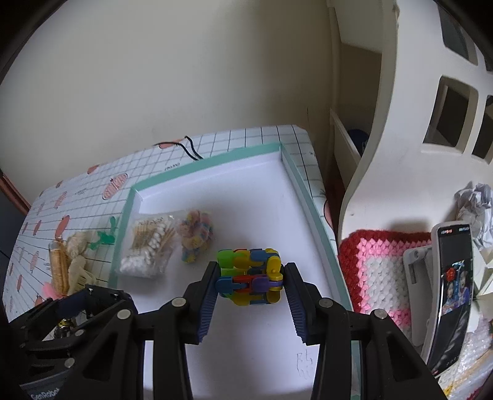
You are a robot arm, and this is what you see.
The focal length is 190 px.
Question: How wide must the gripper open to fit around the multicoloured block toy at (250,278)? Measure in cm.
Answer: around 3.6 centimetres

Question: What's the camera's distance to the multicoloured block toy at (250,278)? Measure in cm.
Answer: around 10.4 centimetres

